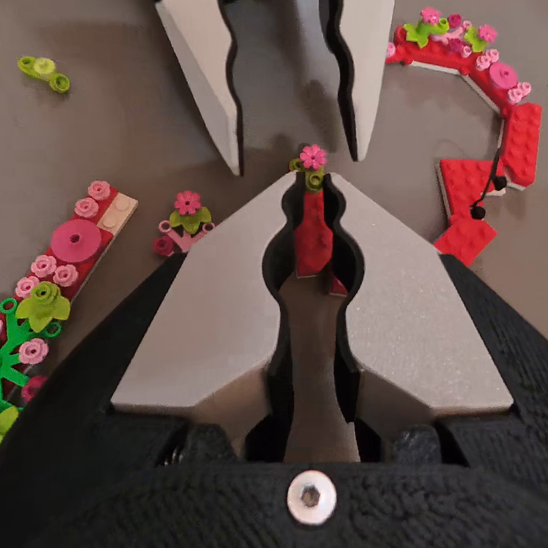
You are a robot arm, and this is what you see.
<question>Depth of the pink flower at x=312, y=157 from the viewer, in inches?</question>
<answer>5.8 in.</answer>
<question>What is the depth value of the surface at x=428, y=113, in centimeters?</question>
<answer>19.3 cm.</answer>
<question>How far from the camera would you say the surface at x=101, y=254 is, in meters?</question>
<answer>0.159 m.</answer>
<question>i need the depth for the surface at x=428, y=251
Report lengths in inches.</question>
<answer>3.7 in.</answer>
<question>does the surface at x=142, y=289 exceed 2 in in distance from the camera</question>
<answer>Yep.</answer>
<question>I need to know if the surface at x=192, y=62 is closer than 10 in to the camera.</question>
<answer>Yep.</answer>
